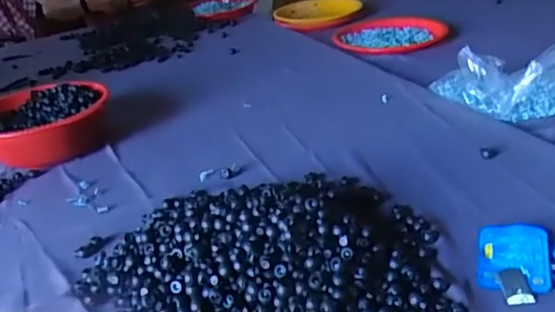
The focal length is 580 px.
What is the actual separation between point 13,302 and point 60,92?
0.483 m

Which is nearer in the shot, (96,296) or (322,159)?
(96,296)

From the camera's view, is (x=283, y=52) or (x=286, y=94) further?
(x=283, y=52)

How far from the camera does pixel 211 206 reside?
0.643m

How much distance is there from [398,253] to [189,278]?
213mm

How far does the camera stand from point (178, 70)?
1333 mm

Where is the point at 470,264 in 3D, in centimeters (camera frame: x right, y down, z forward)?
(19.6, 11.0, 58.7)

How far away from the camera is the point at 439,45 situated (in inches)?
50.49

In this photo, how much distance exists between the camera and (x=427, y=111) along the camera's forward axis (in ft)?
3.074

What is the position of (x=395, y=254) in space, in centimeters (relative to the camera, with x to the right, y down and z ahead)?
(11.9, 9.9, 58.0)

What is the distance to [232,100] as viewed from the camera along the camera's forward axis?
1.099 meters

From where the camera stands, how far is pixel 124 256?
0.632m

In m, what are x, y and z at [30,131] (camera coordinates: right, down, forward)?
(-0.394, -0.039, 0.910)

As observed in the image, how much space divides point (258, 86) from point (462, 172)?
499 millimetres

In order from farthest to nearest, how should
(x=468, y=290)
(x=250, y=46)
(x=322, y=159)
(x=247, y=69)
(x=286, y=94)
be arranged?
(x=250, y=46) > (x=247, y=69) > (x=286, y=94) > (x=322, y=159) > (x=468, y=290)

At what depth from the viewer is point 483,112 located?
88.9 cm

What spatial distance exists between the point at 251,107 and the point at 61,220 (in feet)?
1.350

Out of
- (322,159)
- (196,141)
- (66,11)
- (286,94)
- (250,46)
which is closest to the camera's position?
(322,159)

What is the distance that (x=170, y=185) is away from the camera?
81.7 cm

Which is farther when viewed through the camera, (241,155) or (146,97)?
(146,97)

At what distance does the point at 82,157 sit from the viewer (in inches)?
37.34

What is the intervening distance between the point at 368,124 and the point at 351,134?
50mm

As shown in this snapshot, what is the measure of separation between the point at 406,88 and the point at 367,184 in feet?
1.114
